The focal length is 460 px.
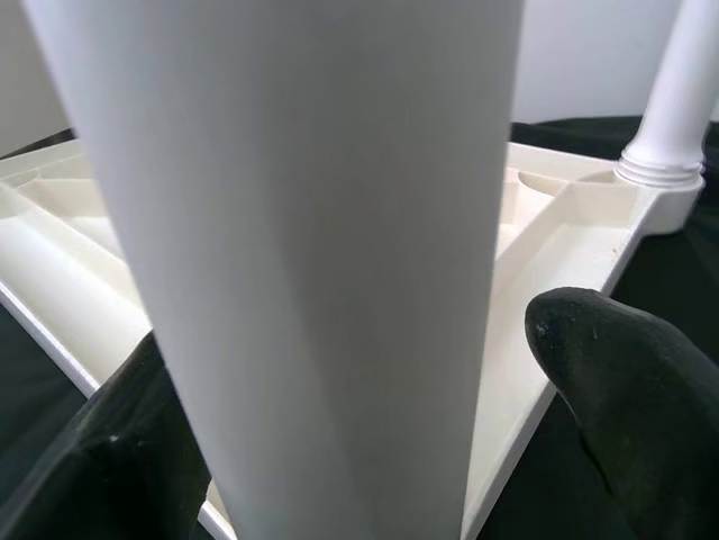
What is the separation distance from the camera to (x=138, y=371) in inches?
2.60

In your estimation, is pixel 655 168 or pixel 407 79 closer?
pixel 407 79

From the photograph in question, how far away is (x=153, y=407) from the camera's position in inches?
2.40

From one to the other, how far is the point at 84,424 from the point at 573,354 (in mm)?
78

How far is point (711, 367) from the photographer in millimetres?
63

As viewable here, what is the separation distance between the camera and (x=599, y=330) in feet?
0.26

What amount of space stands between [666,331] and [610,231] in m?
0.26

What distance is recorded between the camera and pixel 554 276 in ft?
0.86

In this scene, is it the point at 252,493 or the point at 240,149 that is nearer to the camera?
the point at 240,149

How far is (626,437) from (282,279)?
2.20 inches

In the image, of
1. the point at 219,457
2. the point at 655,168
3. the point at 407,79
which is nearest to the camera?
the point at 407,79

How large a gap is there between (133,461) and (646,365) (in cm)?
7.3

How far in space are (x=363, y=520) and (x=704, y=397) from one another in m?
0.05

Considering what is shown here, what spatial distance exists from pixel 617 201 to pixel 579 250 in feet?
0.16

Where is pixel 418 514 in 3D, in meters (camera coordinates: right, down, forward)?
(0.009, 0.038, 0.069)

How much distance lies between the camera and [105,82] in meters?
0.04

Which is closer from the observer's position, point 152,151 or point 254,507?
point 152,151

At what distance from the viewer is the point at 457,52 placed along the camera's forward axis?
0.140 ft

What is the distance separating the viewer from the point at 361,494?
6.3 centimetres

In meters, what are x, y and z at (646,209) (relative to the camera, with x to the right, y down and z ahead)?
(0.179, -0.033, 0.281)

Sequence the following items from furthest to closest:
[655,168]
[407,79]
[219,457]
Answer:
[655,168] → [219,457] → [407,79]

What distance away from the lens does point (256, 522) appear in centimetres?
6.8

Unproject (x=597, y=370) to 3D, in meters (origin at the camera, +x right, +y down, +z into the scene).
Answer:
(0.040, 0.018, 0.075)
